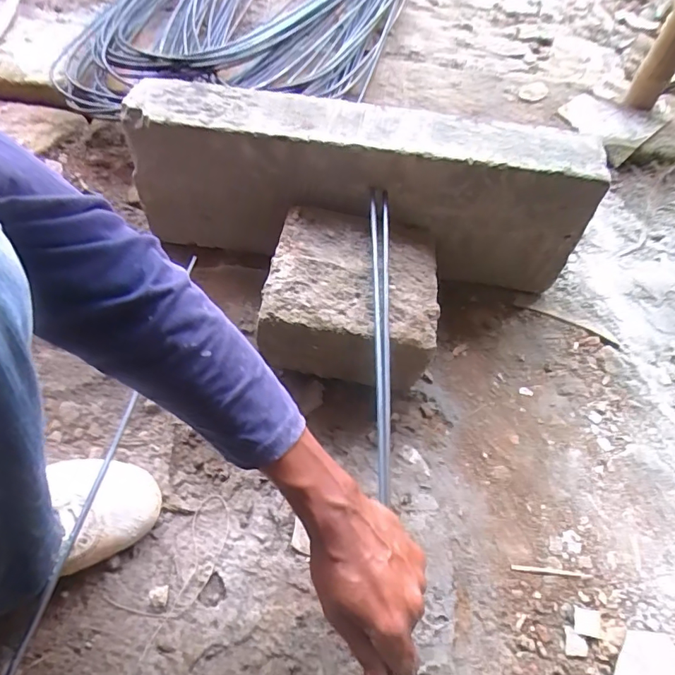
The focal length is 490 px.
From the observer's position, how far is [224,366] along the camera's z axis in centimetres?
35.4

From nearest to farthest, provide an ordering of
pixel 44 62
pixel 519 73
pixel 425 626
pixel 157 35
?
pixel 425 626 < pixel 44 62 < pixel 157 35 < pixel 519 73

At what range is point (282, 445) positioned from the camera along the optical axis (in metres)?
0.371

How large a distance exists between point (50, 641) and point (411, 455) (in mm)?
405

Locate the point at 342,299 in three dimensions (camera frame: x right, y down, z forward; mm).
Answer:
(5, -42, 551)

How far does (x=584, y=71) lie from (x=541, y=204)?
3.069 ft

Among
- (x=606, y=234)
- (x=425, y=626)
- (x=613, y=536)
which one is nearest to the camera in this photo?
(x=425, y=626)

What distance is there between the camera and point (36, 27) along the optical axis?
97.8 cm

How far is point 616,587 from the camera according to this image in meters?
0.514

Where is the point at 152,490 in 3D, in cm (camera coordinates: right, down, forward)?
(-20.0, 16.6, 53.1)

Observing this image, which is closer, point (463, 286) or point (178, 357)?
point (178, 357)

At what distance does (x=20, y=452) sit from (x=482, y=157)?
0.544 m

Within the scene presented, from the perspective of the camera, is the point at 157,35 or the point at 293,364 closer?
the point at 293,364

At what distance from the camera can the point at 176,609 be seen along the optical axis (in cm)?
49.8

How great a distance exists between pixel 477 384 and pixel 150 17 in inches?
42.13

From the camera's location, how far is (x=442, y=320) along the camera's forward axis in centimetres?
67.3

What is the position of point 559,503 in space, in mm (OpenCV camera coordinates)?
(252, 188, 557)

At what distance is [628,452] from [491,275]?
27.9cm

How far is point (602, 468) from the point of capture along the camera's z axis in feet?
1.887

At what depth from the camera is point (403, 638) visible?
365 millimetres

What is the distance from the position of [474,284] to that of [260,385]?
433 millimetres

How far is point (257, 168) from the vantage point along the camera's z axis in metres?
0.625

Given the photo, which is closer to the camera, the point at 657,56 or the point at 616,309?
the point at 616,309
